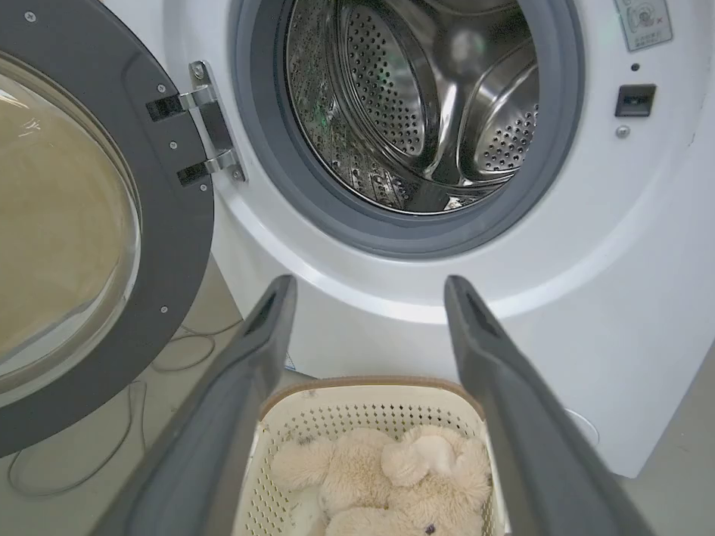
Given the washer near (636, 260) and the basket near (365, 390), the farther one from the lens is the basket.
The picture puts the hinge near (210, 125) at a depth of 43.1 centimetres.
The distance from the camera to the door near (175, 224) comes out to 42.3 centimetres.
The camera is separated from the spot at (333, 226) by 45.5 centimetres.
